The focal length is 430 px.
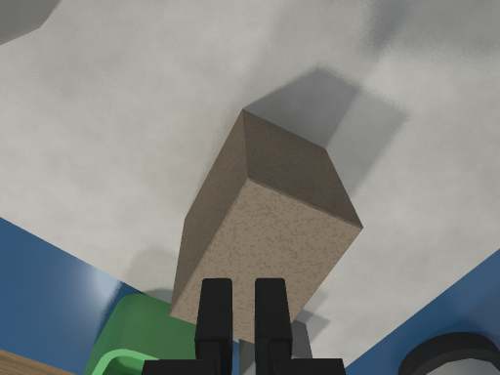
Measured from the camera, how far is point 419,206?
0.303 metres

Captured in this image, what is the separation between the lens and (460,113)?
271 millimetres

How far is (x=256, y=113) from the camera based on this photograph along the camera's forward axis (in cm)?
26.5

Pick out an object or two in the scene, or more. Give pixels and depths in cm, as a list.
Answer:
- bin (140, 337): 29.6 cm
- box (263, 222): 19.4 cm

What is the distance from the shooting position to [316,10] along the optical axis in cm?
23.8

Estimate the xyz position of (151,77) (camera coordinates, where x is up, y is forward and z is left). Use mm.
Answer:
(64, 252, 57)

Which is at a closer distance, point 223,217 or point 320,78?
point 223,217

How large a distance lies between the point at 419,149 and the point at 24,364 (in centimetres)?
150.9

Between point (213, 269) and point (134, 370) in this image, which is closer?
point (213, 269)

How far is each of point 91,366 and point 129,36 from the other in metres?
0.230

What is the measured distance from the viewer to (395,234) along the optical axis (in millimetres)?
313

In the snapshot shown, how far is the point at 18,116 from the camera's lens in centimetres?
25.9

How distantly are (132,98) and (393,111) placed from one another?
0.158m

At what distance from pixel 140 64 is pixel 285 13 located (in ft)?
0.283

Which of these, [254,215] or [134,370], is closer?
[254,215]

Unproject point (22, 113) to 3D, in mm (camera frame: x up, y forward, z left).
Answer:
(44, 259, 136)

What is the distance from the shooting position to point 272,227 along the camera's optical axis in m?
0.196

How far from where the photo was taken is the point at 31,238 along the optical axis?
30.2 centimetres
